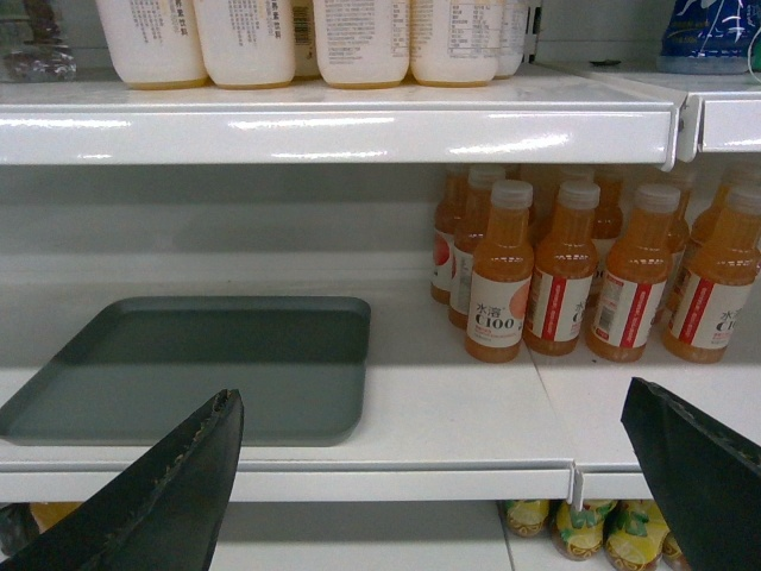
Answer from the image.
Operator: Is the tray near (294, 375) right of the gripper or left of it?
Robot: Left.
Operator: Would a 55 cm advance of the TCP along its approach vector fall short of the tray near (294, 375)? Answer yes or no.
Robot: no
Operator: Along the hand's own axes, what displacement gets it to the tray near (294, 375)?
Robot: 11.5 cm left / 25.8 cm down / 32.0 cm forward.
